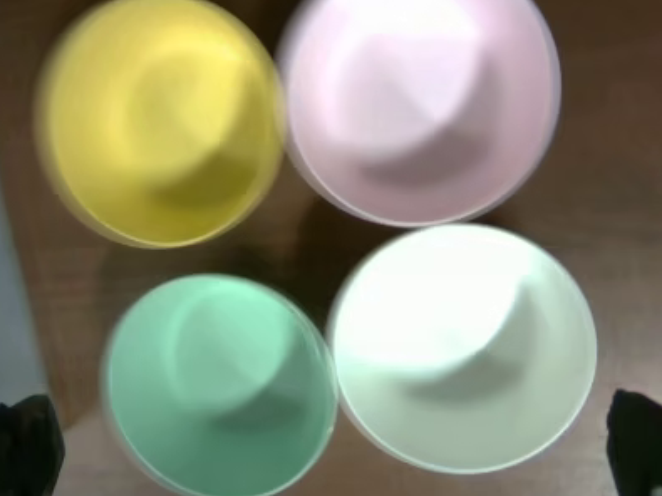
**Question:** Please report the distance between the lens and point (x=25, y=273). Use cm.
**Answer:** 34.2

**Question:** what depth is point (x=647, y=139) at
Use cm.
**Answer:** 28.5

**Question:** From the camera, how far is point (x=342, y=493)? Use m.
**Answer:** 0.330

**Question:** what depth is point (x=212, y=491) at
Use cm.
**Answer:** 28.8

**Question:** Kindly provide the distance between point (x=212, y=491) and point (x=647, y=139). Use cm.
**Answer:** 29.4

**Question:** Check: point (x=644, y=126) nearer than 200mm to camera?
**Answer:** No.

